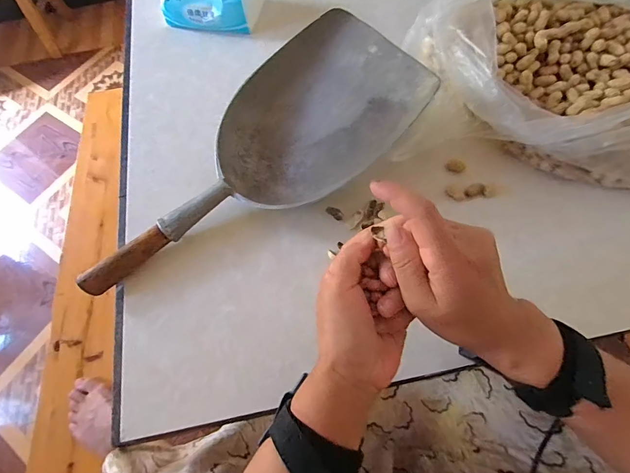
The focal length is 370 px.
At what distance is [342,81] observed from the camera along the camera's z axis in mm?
441

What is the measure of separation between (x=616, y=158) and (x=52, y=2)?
1.859 meters

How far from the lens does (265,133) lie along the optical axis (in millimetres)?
459

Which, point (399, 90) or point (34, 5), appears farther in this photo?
point (34, 5)

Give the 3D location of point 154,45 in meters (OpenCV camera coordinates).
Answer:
(-0.252, -0.300, 0.546)

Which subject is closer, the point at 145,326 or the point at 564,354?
the point at 564,354

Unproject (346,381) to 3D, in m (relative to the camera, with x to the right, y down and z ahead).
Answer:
(0.021, 0.099, 0.268)

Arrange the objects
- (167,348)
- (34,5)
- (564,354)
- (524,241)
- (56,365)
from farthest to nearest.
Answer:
1. (34,5)
2. (56,365)
3. (524,241)
4. (167,348)
5. (564,354)

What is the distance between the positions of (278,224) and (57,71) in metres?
1.660

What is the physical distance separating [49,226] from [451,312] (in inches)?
52.95

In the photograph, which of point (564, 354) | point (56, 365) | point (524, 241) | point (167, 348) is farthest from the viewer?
point (56, 365)

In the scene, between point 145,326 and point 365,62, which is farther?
point 365,62

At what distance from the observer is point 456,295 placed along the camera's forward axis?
0.251 metres

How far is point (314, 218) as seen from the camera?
0.426m

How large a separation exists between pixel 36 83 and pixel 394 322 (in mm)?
1777

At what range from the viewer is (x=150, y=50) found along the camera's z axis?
54.2cm

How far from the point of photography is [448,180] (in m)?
0.443

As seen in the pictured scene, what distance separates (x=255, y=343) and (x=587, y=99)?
436mm

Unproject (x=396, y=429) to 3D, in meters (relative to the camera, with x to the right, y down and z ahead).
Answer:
(0.127, 0.302, 0.622)

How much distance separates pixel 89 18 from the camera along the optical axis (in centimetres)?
143.5

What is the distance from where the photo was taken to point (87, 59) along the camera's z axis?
1503 millimetres

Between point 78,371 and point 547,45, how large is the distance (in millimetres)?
869

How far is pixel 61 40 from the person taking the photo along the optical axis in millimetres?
1443
